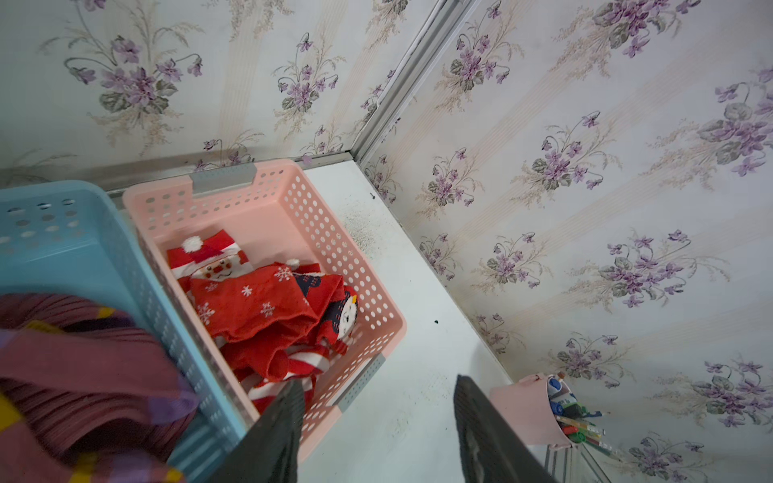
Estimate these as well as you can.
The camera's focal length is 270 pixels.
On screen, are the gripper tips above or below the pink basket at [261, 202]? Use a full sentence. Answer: The gripper tips appear below the pink basket at [261, 202] in the photo.
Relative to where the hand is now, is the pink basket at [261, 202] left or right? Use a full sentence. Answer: The lateral correction needed for the pink basket at [261, 202] is to the left.
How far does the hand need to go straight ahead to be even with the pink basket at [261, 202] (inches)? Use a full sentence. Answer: The fingertips would draw level with the pink basket at [261, 202] after a forward move of 13.7 inches.
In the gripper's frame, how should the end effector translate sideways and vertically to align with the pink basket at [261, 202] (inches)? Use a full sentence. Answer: The in-plane displacement from the gripper axis to the pink basket at [261, 202] amounts to 7.5 inches to the left and 2.4 inches down.
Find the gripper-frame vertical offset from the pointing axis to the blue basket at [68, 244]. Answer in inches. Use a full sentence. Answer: The up/down offset of the blue basket at [68, 244] from the tool axis, in the end effector's frame, is 1.7 inches down.
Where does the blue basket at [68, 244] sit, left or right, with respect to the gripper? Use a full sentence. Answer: From the hand's current position, the blue basket at [68, 244] is to the left.
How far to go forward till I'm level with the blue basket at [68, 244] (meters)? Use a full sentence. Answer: To be level with the blue basket at [68, 244], the gripper must still advance 0.182 meters.
